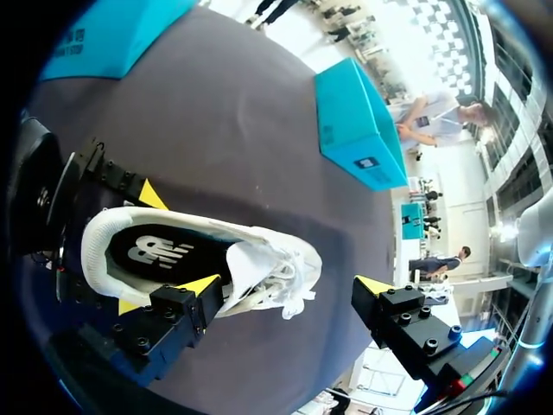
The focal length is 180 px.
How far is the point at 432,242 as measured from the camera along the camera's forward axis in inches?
169.90

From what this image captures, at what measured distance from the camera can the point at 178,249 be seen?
13.8 centimetres

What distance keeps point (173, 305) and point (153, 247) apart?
8.5 cm

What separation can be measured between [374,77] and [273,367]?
7.462 meters

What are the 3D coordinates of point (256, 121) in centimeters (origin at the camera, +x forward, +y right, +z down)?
(27.0, -5.3, -15.0)

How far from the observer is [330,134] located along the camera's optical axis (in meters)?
0.376

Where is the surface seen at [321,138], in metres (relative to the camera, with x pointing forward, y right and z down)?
(0.391, 0.077, -0.170)

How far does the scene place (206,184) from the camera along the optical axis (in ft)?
0.674

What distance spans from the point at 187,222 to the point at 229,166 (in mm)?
138

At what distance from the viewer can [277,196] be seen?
288 mm

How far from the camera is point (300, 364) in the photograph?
278 millimetres

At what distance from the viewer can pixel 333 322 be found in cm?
36.8

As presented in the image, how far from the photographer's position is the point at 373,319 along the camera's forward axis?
0.250 feet

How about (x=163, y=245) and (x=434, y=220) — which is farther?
(x=434, y=220)

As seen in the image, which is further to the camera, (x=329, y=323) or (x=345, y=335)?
(x=345, y=335)

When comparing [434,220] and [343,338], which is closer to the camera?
[343,338]

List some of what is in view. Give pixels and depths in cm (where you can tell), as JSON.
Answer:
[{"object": "shoe", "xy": [260, 269]}, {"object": "dark insole", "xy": [160, 252], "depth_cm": 12.6}, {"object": "teal box", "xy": [359, 130], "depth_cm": 32.2}]

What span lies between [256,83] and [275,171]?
0.597 ft
